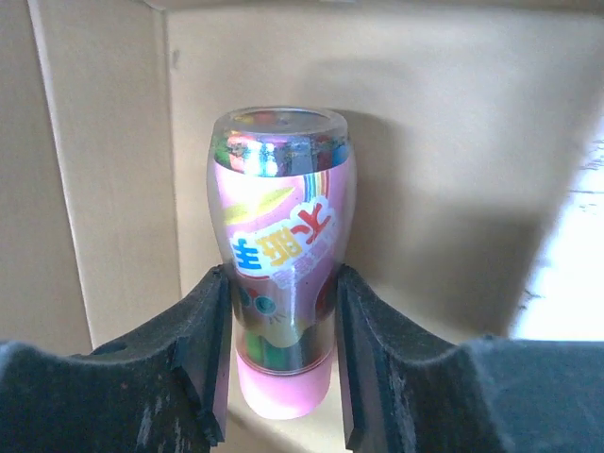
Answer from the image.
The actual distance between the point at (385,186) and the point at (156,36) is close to 0.142 meters.
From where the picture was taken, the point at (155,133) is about 0.203 meters away.
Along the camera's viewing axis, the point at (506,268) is 0.150 meters out.
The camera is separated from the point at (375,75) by 0.153 meters.
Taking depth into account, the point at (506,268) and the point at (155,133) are 0.186 meters apart.
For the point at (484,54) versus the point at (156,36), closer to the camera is the point at (484,54).
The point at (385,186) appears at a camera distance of 0.164 meters.
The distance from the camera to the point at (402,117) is 0.153 meters.
